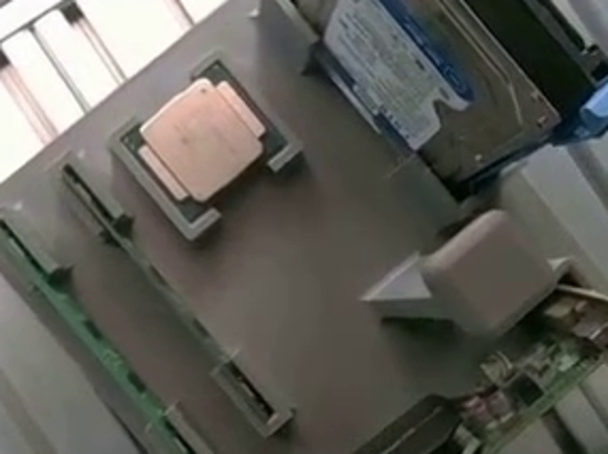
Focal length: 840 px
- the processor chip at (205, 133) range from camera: 36.0 centimetres
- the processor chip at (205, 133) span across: 5.0 centimetres
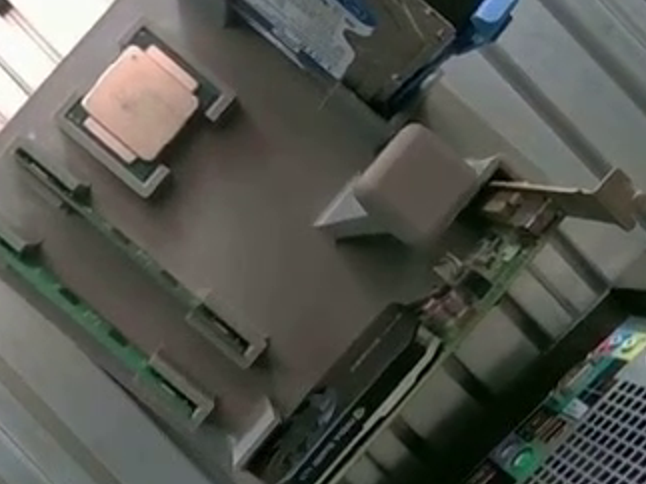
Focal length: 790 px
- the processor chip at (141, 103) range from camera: 35.9 centimetres
